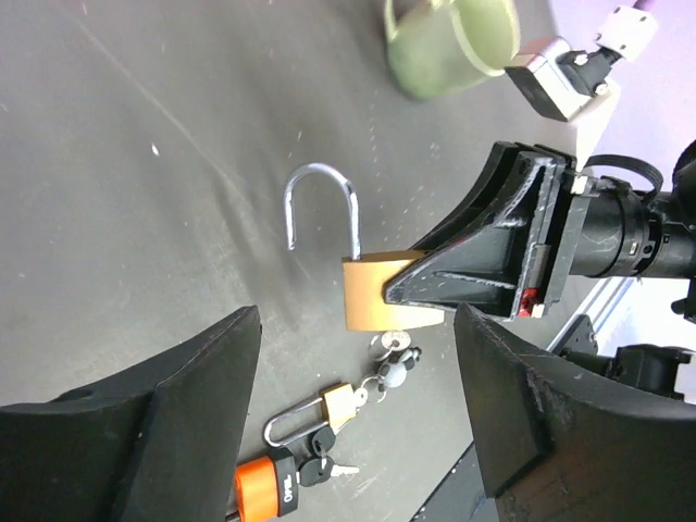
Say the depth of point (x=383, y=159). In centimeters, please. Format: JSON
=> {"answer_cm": 40.2}
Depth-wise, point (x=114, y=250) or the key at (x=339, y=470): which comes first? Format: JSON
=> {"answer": "point (x=114, y=250)"}
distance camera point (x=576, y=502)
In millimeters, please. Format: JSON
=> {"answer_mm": 70}
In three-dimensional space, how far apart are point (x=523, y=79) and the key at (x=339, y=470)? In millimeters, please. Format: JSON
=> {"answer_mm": 329}
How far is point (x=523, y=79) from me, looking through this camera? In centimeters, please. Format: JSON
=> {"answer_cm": 23.7}
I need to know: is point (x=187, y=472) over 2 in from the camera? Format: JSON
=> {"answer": true}
